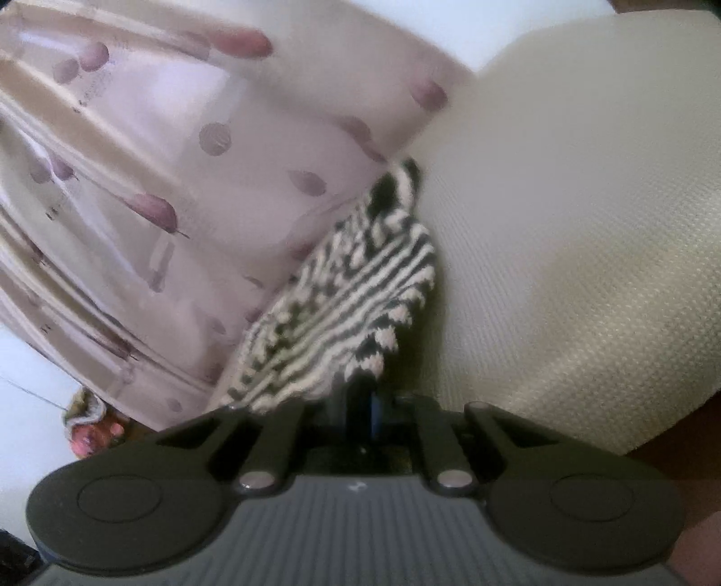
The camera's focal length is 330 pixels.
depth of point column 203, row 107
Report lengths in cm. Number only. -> 55.9
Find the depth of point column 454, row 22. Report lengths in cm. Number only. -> 45.4
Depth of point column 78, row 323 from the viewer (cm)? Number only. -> 87.5
